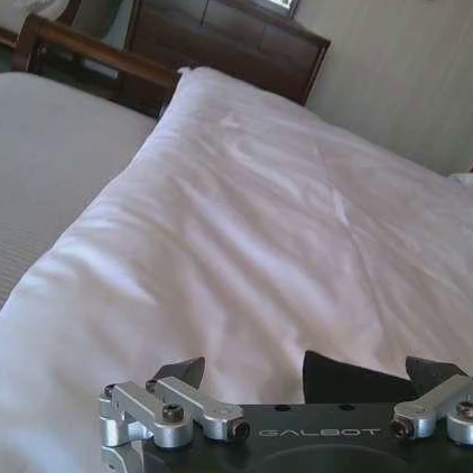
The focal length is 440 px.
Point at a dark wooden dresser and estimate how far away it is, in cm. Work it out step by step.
Position in the image: (219, 29)
Edge pixels: (133, 10), (321, 63)
Size in pixels = √((321 - 133)² + (63 - 10)²) = 195 px
Actual size ≈ 114.0 cm
Distance from the camera = focal length · actual size / size in pixels = 440 · 114.0 / 195 = 257.2 cm
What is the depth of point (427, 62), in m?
3.209
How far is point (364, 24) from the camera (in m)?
3.062
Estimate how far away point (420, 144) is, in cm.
349.9
